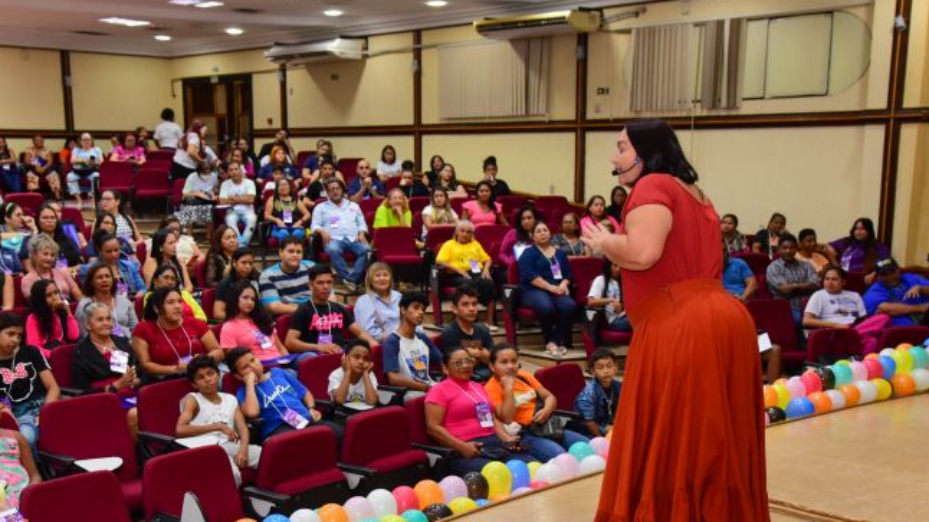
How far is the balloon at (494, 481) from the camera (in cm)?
413.3
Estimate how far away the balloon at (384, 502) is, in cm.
381.2
